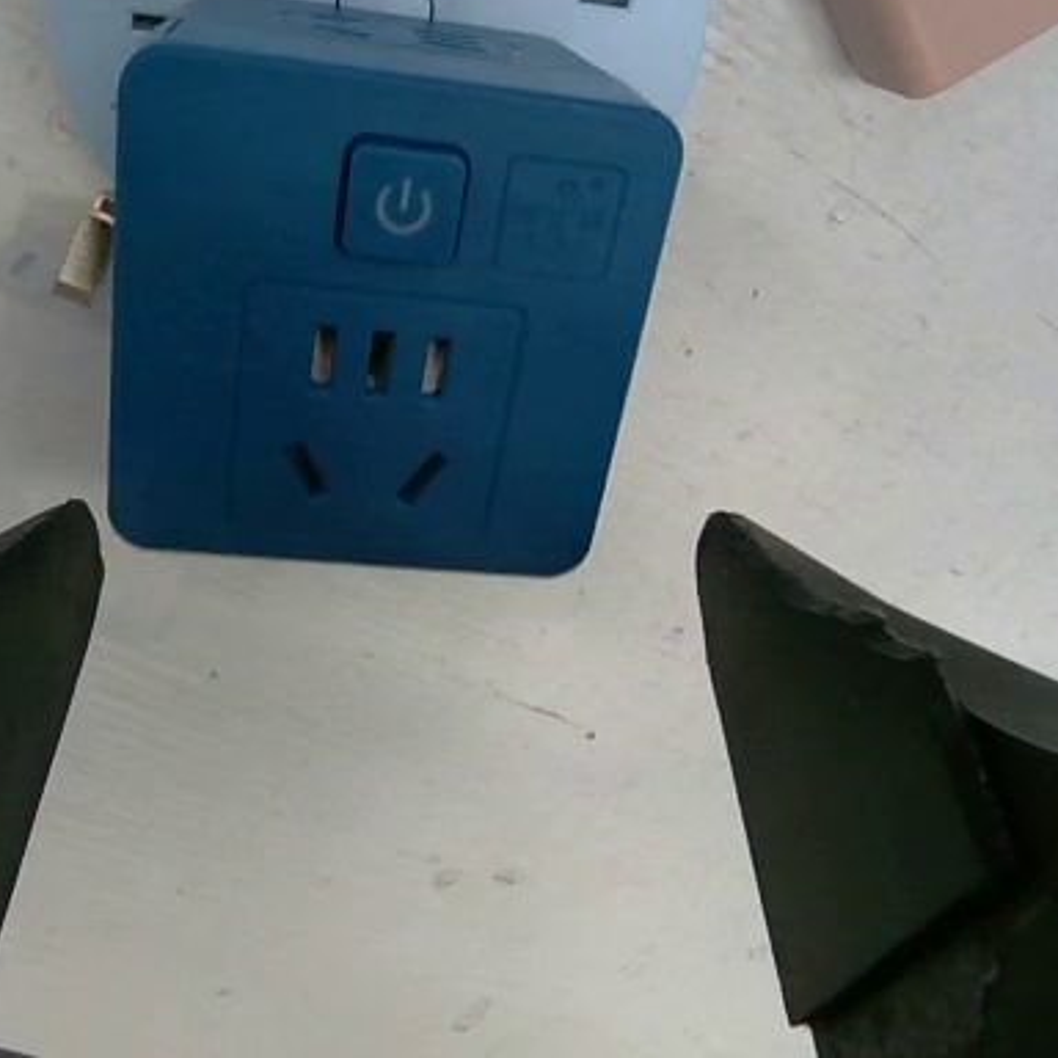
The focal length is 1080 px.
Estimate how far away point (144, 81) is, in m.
0.10
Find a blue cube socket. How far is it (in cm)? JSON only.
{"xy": [395, 224], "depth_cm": 11.2}
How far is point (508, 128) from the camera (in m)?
0.11
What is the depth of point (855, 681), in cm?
9.4
